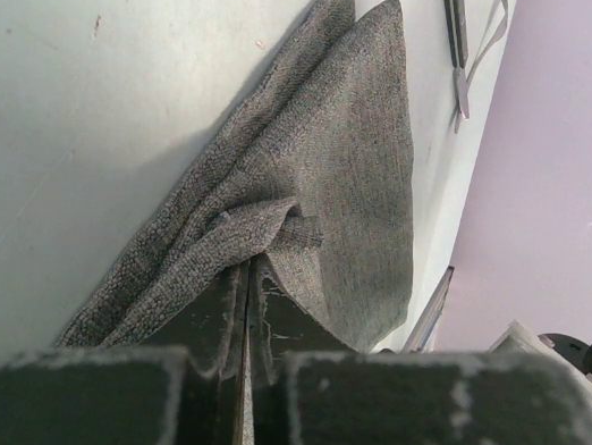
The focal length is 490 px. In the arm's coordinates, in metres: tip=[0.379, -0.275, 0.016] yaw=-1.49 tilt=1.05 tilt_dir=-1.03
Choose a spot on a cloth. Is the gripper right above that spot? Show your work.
Cloth: at (293, 191)
Where the gripper would land: (225, 251)
Offset right in the image ≈ 0.022 m
Offset up in the image ≈ 0.014 m
Image right, in the arm's axes = (cos(yaw), sin(yaw)) = (cos(-1.49), sin(-1.49)) = (0.081, -0.997)
Image up, in the arm's axes = (-sin(yaw), cos(yaw)) = (0.997, 0.081)
Move = offset right × image right + offset up × image up = 0.022 × (0.081, -0.997) + 0.014 × (0.997, 0.081) = (0.016, -0.021) m
Target = tip + move = (0.379, -0.275) + (0.016, -0.021) = (0.395, -0.296) m
Distance to move = √(0.016² + (-0.021)²) = 0.026 m
Lined up (within 0.02 m)? 0.026 ≥ 0.02, so no
